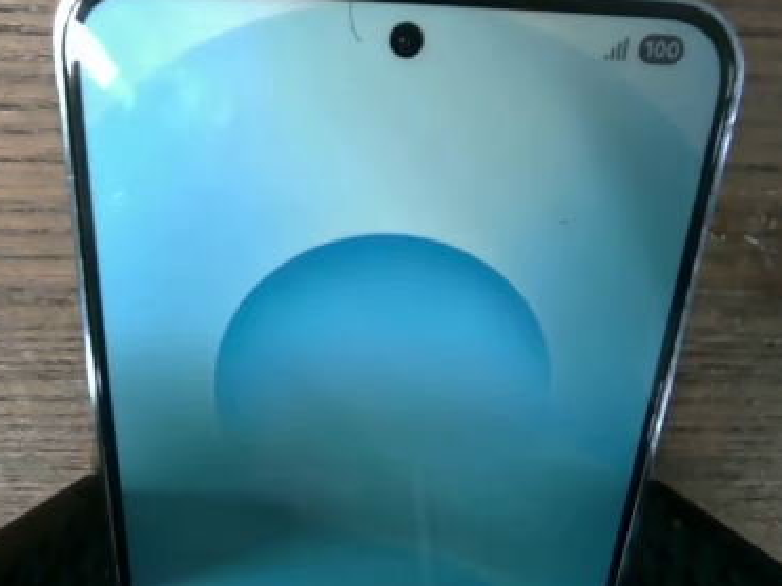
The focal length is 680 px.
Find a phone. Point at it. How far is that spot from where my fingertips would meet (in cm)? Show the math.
Where the fingertips would meet: pixel (368, 514), depth ≈ 9.5 cm
Phone: pixel (396, 164), depth ≈ 7.1 cm
Ahead = object depth - fingertip depth = 7.1 - 9.5 = -2.4 cm
Right of the fingertips ≈ 0.3 cm
Down from the fingertips ≈ -4.5 cm
Total distance = √(ahead² + right² + down²) = √((-2.4)² + 0.3² + (-4.5)²) = 5.1 cm
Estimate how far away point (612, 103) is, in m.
0.071
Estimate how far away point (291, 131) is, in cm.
7.0
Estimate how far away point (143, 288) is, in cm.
7.5
